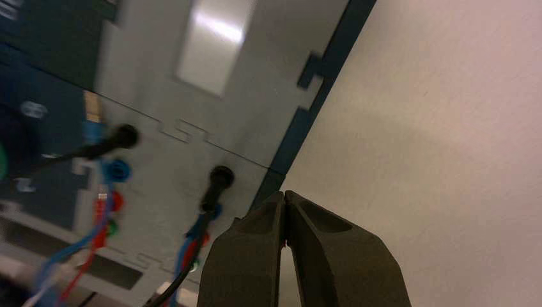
the point at (423, 87) depth value: 201 mm.
the point at (512, 93) depth value: 195 mm.
the point at (485, 120) depth value: 204 mm.
the point at (232, 128) depth value: 176 mm.
the point at (355, 242) depth value: 80 mm.
